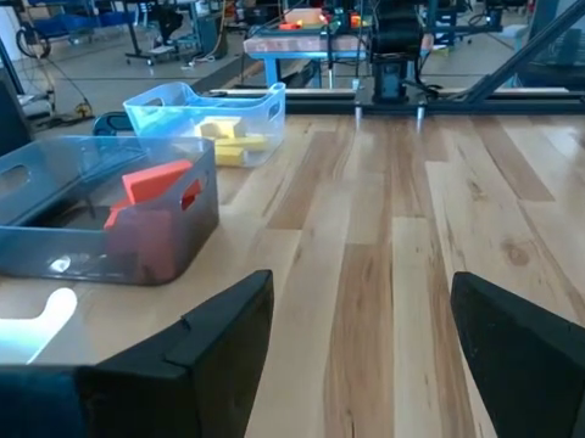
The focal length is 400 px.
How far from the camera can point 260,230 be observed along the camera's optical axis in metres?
0.40

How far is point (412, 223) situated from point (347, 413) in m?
0.21

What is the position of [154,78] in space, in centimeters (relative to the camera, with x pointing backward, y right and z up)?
(-466.4, -155.5, 159.7)

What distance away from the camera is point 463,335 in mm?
95

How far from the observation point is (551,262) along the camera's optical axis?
0.31 meters

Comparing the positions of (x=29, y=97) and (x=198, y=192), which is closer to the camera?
(x=198, y=192)

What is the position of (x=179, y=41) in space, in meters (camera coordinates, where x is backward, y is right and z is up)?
(-5.318, -1.453, 2.310)

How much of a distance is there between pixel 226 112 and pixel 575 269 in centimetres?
41.9

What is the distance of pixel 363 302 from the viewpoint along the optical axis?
29.5 centimetres

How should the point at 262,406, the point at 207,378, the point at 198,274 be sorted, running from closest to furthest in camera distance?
the point at 207,378 < the point at 262,406 < the point at 198,274

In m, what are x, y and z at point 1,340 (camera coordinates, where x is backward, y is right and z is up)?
(-0.235, -0.161, -0.068)

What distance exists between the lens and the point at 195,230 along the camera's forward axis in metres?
0.36

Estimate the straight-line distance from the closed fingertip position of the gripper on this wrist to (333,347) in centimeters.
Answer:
16.7

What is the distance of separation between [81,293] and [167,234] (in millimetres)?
91

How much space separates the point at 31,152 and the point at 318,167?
307 millimetres

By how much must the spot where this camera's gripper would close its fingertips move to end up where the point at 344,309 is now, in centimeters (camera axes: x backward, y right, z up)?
(-18.3, 1.7, -4.7)

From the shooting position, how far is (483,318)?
0.281 feet

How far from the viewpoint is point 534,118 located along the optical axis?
604 mm

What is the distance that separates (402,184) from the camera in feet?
1.48

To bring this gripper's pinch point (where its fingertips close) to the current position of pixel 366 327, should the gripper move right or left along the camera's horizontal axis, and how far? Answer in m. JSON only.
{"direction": "right", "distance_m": 0.030}

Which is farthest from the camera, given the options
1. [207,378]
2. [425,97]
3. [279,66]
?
[279,66]

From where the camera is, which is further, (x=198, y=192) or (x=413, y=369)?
(x=198, y=192)

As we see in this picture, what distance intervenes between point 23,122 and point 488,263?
335.4 centimetres

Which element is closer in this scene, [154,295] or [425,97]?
[154,295]

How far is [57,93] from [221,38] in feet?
6.56

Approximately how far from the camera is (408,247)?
1.143ft

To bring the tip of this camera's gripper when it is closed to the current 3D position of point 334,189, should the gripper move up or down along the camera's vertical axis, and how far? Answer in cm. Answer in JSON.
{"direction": "up", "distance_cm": 5.5}
